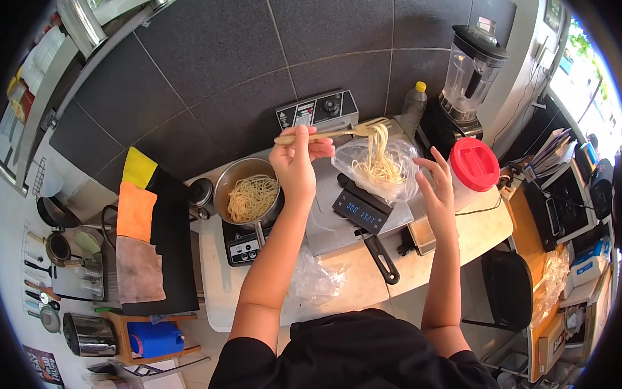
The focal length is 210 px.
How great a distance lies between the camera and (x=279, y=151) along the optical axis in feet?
0.884

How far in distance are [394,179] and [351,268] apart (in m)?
0.299

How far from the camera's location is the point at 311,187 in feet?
0.917

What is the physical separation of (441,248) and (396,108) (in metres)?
0.592

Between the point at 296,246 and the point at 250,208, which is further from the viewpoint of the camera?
the point at 250,208

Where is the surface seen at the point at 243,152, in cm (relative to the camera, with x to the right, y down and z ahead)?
(-25.1, -15.7, 73.7)

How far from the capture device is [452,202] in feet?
0.844

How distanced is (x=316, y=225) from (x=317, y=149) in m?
0.263

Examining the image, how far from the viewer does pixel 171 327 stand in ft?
2.955

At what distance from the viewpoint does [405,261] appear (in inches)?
22.62

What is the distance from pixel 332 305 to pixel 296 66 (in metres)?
0.677

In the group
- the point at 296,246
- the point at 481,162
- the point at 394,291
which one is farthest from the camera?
the point at 394,291

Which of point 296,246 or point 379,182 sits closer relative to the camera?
point 296,246

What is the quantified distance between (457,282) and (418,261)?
0.326 m

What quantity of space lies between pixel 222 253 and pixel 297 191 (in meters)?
0.533

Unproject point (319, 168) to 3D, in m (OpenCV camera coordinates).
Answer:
(0.024, -0.071, 0.564)

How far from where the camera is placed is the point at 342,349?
0.215m

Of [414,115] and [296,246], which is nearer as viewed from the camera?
[296,246]

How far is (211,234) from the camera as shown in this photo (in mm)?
698

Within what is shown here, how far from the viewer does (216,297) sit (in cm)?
59.2

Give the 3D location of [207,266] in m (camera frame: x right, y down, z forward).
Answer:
(-0.367, 0.254, 0.642)

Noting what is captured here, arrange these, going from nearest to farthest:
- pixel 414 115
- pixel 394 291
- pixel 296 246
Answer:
pixel 296 246 < pixel 394 291 < pixel 414 115

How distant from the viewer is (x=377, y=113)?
703 millimetres
